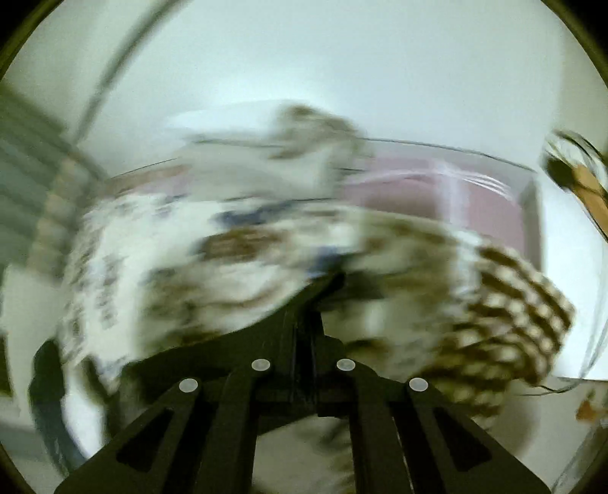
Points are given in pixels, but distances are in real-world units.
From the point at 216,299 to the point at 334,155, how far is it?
21.7cm

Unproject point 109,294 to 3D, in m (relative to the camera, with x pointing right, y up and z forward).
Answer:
(-0.451, -0.086, 0.390)

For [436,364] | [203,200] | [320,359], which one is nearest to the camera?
[320,359]

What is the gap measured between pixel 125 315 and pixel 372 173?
18.50 inches

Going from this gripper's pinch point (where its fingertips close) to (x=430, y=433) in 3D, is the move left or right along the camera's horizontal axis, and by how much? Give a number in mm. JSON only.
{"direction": "right", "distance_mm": 32}

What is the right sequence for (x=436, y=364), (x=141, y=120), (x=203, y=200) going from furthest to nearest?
(x=141, y=120) → (x=203, y=200) → (x=436, y=364)

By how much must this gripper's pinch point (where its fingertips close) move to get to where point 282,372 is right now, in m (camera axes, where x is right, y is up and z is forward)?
(-0.008, -0.002, -0.059)

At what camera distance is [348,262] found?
0.691ft

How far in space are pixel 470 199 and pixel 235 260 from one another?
0.874 feet

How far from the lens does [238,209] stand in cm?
29.5

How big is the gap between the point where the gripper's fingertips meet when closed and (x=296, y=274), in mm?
103

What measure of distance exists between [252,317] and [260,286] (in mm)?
34

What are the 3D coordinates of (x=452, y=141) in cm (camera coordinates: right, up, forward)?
(17.8, 14.0, 21.2)

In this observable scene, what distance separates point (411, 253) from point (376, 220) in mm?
48

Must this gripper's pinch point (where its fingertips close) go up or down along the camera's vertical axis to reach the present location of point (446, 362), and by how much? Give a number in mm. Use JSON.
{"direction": "down", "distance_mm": 45}

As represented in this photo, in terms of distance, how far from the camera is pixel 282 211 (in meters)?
0.27

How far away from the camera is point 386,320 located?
177mm

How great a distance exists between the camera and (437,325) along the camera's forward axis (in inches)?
6.24

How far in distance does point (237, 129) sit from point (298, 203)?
141mm

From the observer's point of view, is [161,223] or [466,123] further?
[161,223]

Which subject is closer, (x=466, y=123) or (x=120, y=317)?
(x=466, y=123)

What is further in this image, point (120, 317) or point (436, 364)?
point (120, 317)

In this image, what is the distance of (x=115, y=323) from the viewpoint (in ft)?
1.15

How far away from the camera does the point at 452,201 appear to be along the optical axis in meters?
0.19

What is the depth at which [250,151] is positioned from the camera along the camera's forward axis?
30.3cm

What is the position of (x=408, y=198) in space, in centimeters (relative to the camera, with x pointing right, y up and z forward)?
(10.2, 5.8, 20.6)

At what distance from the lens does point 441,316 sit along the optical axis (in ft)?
0.53
